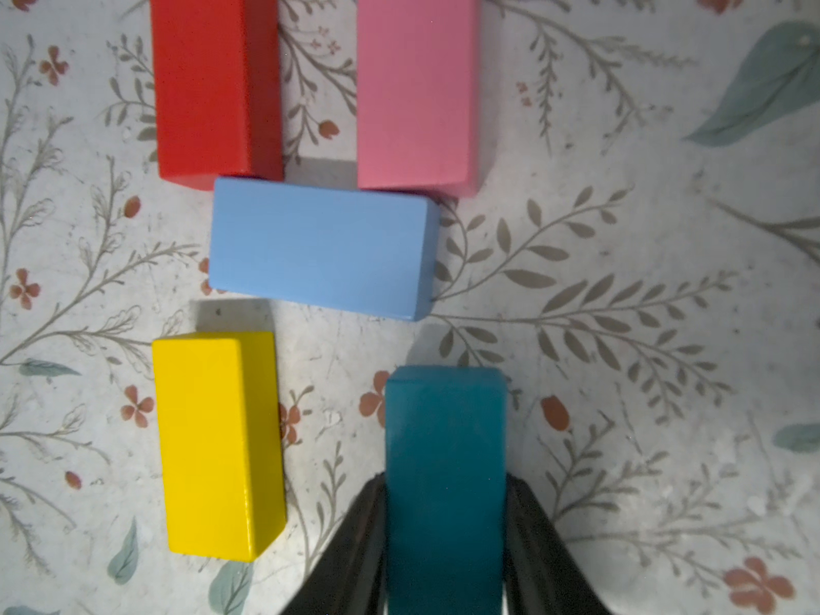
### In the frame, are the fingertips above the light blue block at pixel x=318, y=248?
Nope

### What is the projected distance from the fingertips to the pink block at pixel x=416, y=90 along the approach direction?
31 millimetres

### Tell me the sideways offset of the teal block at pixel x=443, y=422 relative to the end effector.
2 millimetres left

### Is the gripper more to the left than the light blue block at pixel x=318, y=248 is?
Nope

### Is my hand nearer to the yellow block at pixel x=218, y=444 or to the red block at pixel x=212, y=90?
The yellow block

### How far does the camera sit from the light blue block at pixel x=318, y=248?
88 millimetres

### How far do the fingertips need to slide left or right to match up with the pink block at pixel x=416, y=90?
9 millimetres left

